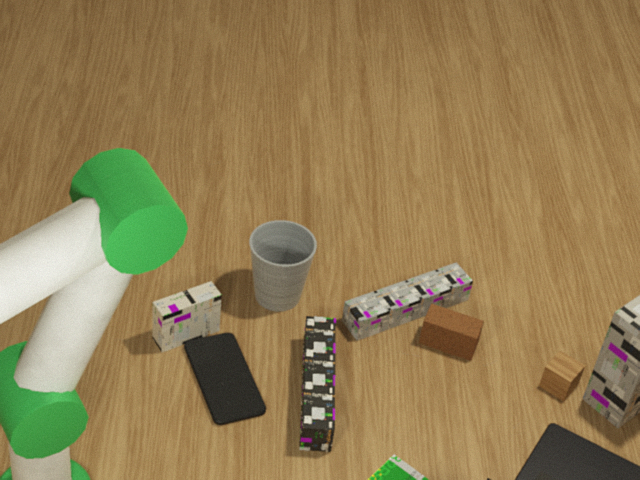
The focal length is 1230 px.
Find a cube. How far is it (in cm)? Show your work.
Pixel: (562, 375)
Edges: (551, 393), (572, 358)
Apparent span = sqrt((572 - 551)**2 + (393 - 358)**2) = 41 px
Real span ~ 5.4 cm
Distance = focal length * real span / apparent span = 1230 * 5.4 / 41 = 162.0 cm
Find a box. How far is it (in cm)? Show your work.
Pixel: (318, 385)
Edges: (302, 383), (334, 384)
Apparent span = sqrt((334 - 302)**2 + (384 - 383)**2) = 32 px
Real span ~ 4.0 cm
Distance = focal length * real span / apparent span = 1230 * 4.0 / 32 = 153.8 cm
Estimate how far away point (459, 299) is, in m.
1.739
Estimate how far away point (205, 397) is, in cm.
156.7
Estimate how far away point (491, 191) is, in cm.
193.8
